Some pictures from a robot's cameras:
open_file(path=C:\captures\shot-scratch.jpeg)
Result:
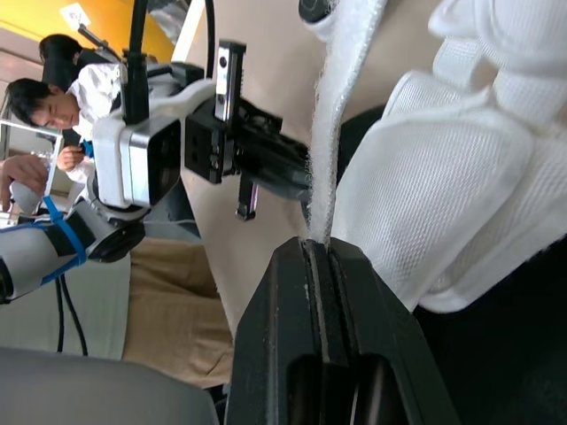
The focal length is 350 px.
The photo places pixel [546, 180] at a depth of 10.4 cm.
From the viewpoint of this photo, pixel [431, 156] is 12.2 cm away.
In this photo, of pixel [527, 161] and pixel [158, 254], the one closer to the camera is pixel [527, 161].
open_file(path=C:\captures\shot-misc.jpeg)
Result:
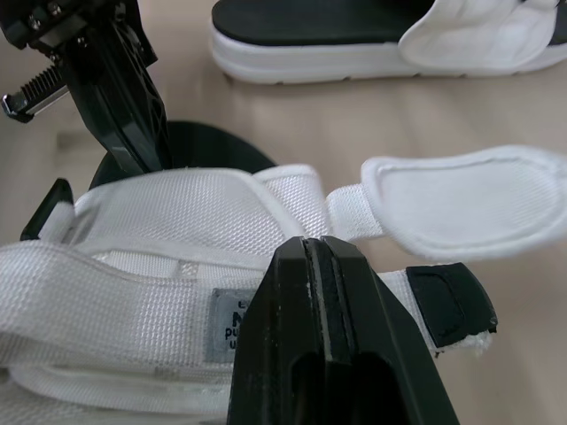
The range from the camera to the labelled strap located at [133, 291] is 8.8 cm.
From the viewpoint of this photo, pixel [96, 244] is 10.4 cm away.
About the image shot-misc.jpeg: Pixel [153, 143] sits 14.0 cm from the camera.
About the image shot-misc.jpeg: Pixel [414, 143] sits 21.8 cm from the camera.
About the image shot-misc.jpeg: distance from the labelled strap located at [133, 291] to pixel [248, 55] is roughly 16.4 cm
